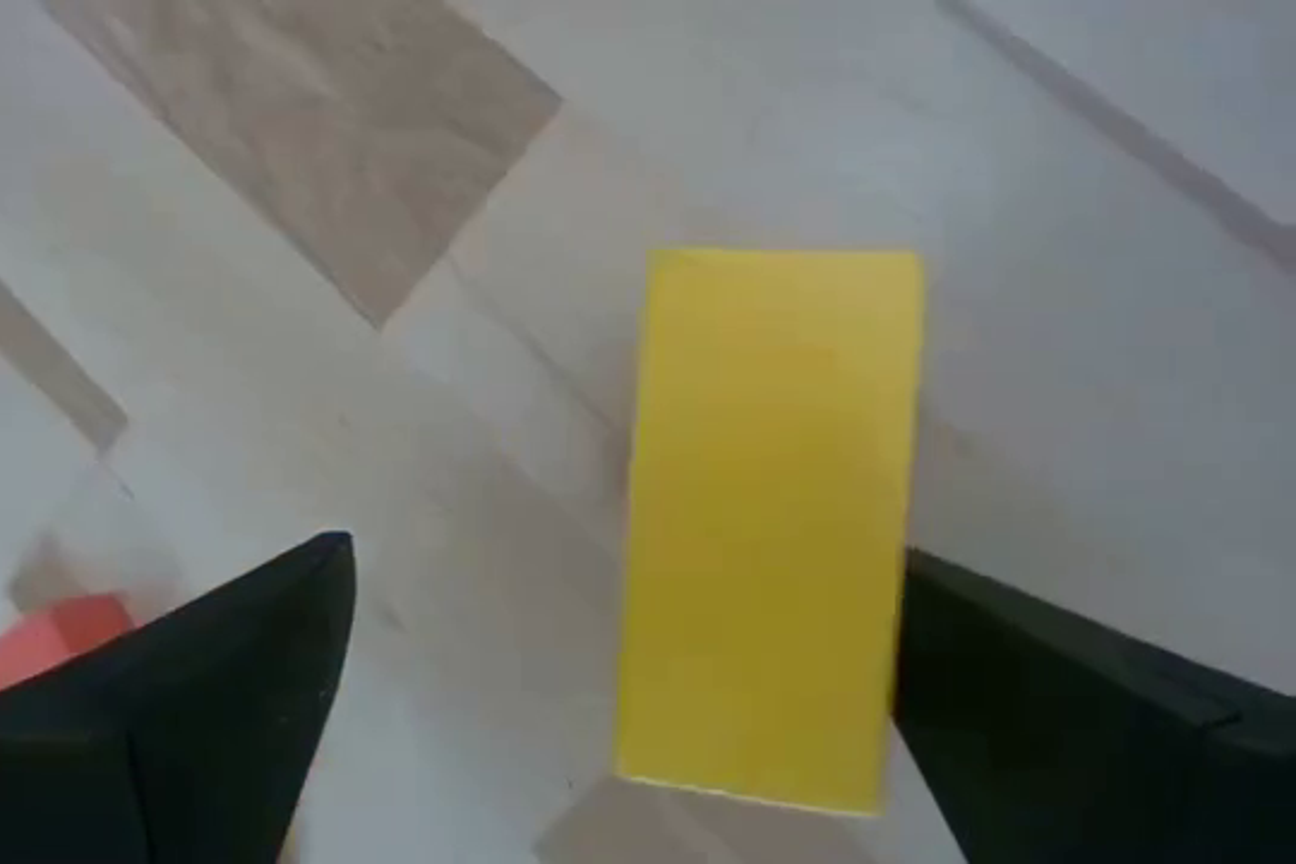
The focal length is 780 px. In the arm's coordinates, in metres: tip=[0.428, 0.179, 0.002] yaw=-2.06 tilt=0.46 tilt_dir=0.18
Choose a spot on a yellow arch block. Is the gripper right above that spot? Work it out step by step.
Yellow arch block: pixel (771, 514)
Where the gripper would land: (625, 558)
Gap right in the image ≈ 0.021 m
Gap up in the image ≈ 0.011 m
Image right, in the arm's axes = (cos(yaw), sin(yaw)) = (cos(-2.06), sin(-2.06)) = (-0.470, -0.883)
Image up, in the arm's axes = (-sin(yaw), cos(yaw)) = (0.883, -0.470)
Move = gap right · image right + gap up · image up = 0.021 · (-0.470, -0.883) + 0.011 · (0.883, -0.470) = (0.000, -0.024) m
Goal = tip + move = (0.428, 0.179) + (0.000, -0.024) = (0.428, 0.155) m
Length of the move = √(0.000² + (-0.024)²) = 0.024 m
Lined up (within 0.02 m)? 0.024 ≥ 0.02, so no
